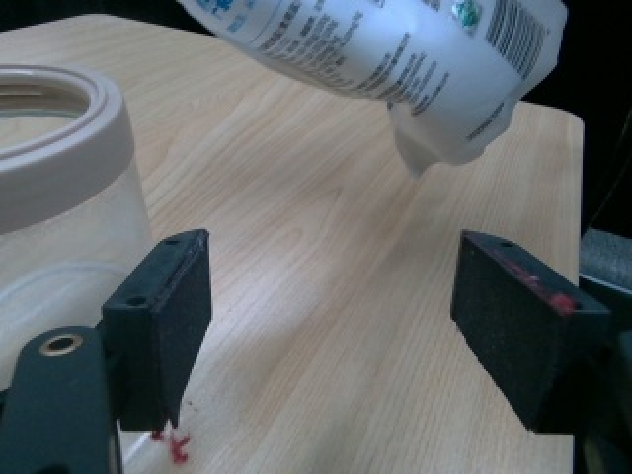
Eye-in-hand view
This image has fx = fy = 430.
the spot at column 93, row 60 depth (from camera): 41.5cm
straight-line distance the pouch near column 425, row 68 to the jar near column 0, row 208: 13.8cm
line length the spot at column 516, row 232 to the spot at column 232, row 265: 15.6cm
depth to the jar near column 0, row 208: 9.1cm
front-most of the pouch near column 425, row 68, the spot at column 30, row 157: the spot at column 30, row 157
